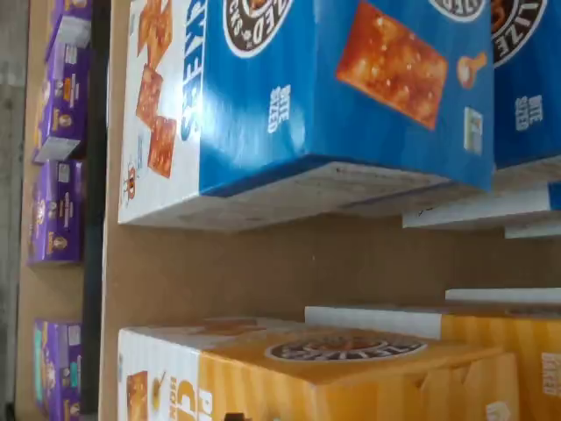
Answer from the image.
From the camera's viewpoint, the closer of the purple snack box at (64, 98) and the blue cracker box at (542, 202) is the blue cracker box.
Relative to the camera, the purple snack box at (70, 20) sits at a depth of 0.79 m.
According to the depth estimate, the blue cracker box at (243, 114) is 0.18 m from the camera.
